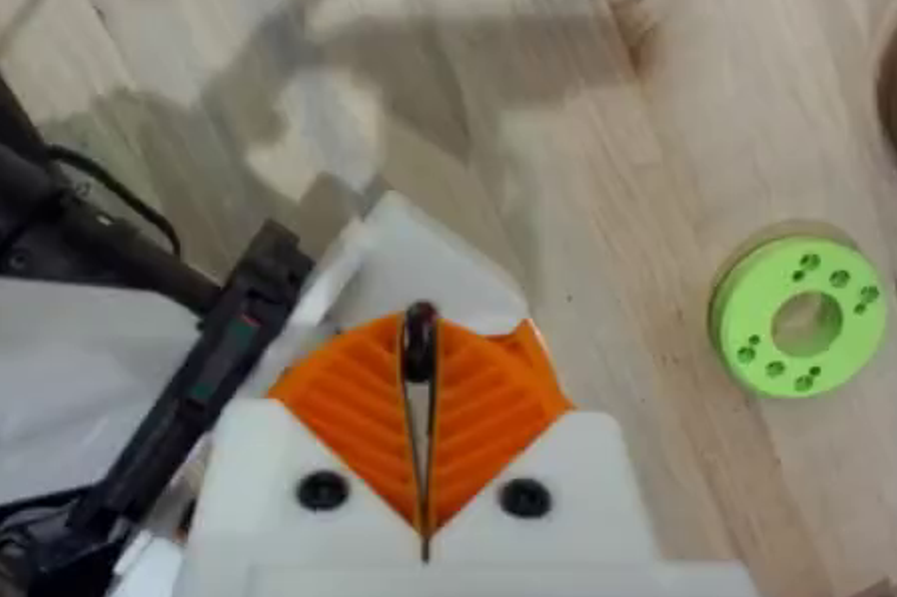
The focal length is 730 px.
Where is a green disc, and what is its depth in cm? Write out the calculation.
Position in the image: (799, 299)
Opposite edges: (737, 377), (859, 255)
Apparent span = √((859 − 737)² + (377 − 255)²) = 173 px
Real span ≈ 8.7 cm
Depth = focal length × real span / apparent span = 730 × 8.7 / 173 = 36.7 cm
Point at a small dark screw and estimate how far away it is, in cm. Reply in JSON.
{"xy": [323, 487], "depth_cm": 14.6}
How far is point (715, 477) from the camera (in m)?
0.44
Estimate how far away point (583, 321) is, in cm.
40.9
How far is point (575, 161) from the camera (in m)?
0.38
